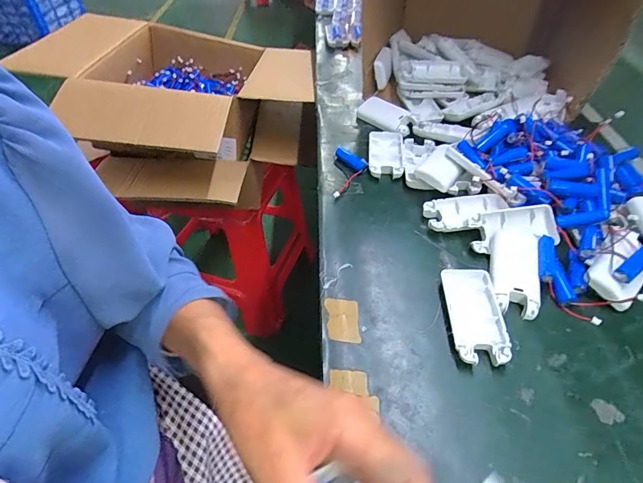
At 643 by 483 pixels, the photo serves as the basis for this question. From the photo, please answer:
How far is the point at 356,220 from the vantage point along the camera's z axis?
0.446 m

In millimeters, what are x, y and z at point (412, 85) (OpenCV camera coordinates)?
(132, -226, 569)

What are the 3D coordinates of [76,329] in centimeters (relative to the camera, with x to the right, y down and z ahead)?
(-15.6, 5.6, 24.9)

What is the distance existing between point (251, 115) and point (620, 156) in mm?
709

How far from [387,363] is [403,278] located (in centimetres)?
9.3

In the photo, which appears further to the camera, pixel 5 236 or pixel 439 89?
pixel 439 89

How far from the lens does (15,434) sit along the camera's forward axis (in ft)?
0.572

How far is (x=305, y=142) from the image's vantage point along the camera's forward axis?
34.97 inches

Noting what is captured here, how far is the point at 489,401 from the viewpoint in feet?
1.013

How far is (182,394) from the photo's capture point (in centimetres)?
41.1

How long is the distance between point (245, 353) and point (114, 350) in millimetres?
161

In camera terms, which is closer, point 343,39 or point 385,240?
point 385,240

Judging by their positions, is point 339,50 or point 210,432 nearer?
point 210,432

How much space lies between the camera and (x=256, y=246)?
1.040m

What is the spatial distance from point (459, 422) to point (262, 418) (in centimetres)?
17.4

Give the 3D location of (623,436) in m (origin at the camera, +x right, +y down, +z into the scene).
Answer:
(0.221, 0.143, 0.286)

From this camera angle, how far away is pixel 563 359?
32.7cm

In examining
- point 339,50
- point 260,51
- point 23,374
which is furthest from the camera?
point 260,51

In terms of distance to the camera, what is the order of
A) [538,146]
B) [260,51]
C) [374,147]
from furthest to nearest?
[260,51] > [374,147] > [538,146]

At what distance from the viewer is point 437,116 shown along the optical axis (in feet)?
1.850

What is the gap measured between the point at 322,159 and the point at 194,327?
326mm

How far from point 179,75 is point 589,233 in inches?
33.21

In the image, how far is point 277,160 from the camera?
2.533 ft
